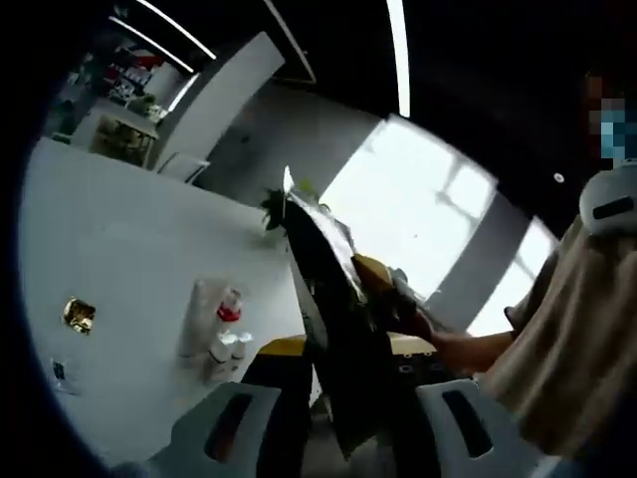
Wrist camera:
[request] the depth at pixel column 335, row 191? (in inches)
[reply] ~98 in
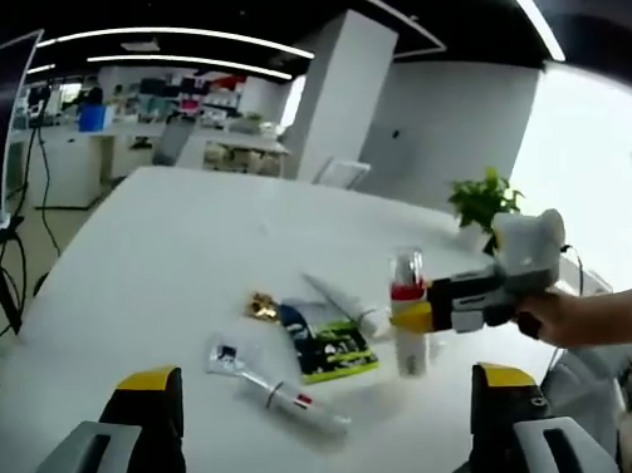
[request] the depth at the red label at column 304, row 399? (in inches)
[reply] ~9 in
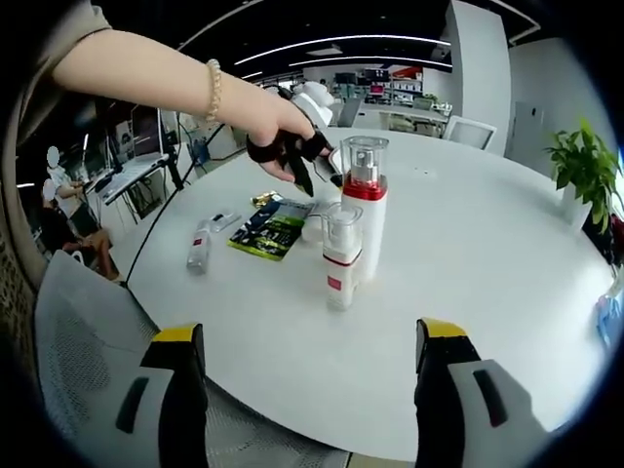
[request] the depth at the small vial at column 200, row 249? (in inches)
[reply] ~11 in
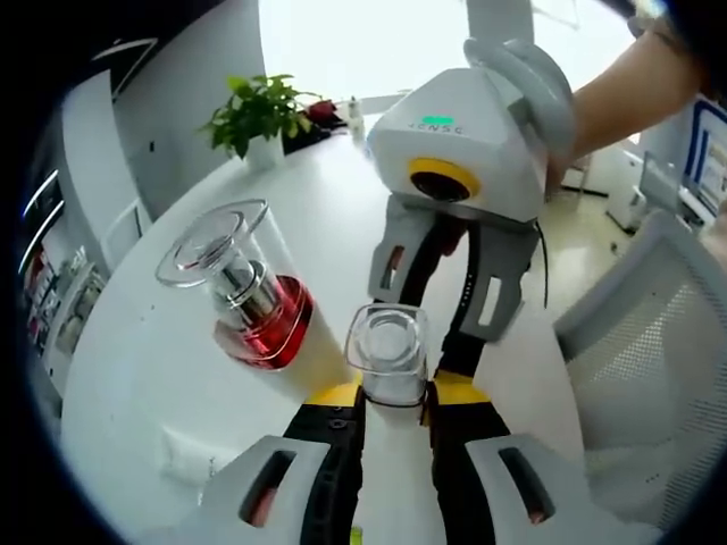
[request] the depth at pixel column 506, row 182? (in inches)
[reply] ~3 in
